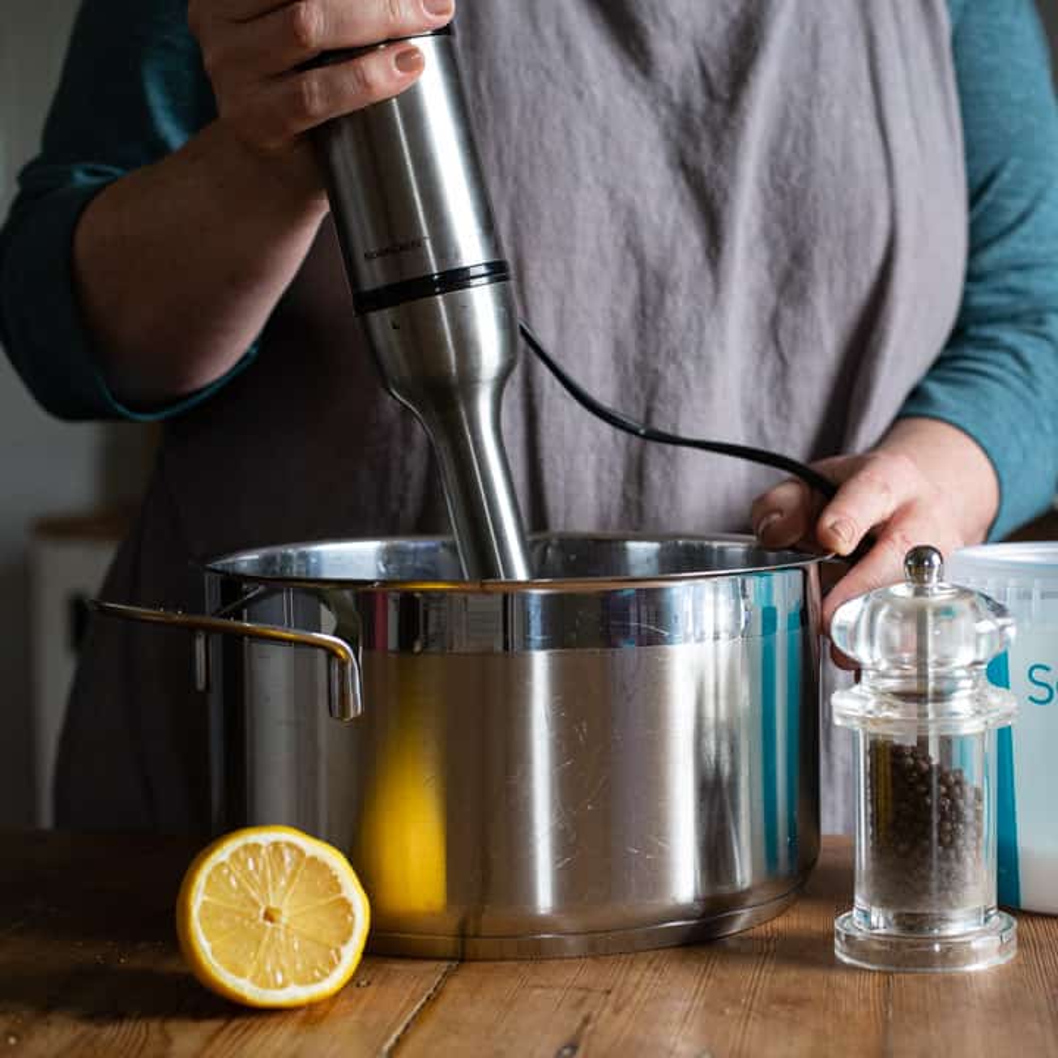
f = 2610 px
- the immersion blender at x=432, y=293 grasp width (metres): 0.056
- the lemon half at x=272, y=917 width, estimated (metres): 0.063
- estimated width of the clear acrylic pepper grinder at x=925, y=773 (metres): 0.049
